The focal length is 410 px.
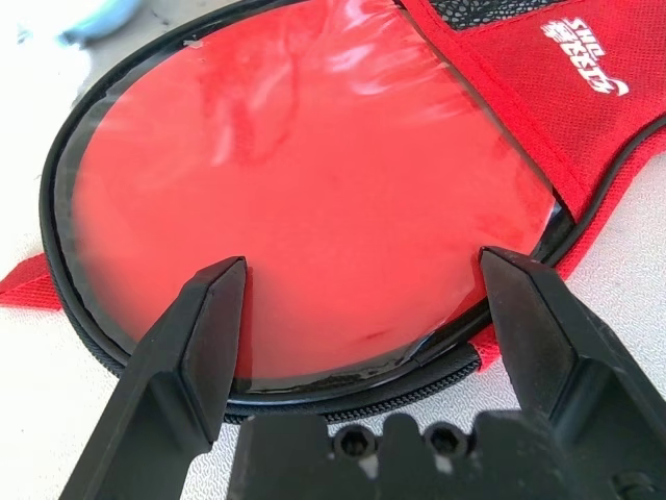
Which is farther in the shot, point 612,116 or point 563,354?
point 612,116

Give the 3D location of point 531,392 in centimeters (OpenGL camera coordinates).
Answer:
(4.3, -3.0, -8.8)

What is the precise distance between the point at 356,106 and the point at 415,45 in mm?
36

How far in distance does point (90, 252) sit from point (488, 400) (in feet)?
0.434

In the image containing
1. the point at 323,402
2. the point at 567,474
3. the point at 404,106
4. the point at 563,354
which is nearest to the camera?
the point at 567,474

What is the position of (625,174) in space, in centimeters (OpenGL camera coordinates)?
(9.2, 2.4, -12.9)

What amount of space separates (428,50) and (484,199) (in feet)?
0.222

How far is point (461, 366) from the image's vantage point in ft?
0.368

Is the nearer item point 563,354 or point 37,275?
point 563,354

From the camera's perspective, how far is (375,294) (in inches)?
4.88

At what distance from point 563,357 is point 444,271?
5.2 cm

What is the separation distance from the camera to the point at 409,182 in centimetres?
13.7

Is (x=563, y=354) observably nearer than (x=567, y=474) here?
No

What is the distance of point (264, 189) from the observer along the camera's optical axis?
0.462 ft

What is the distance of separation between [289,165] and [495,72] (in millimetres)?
79

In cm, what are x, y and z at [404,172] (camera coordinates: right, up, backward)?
(2.4, 2.7, -13.9)

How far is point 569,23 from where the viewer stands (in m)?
0.149

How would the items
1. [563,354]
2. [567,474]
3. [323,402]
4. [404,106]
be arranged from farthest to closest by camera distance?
[404,106] → [323,402] → [563,354] → [567,474]

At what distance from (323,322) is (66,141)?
0.121m

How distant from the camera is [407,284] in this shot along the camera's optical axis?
0.408ft

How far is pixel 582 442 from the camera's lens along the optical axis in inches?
2.98

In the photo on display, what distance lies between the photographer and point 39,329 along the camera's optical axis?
0.425 ft

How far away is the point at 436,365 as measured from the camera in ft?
0.371
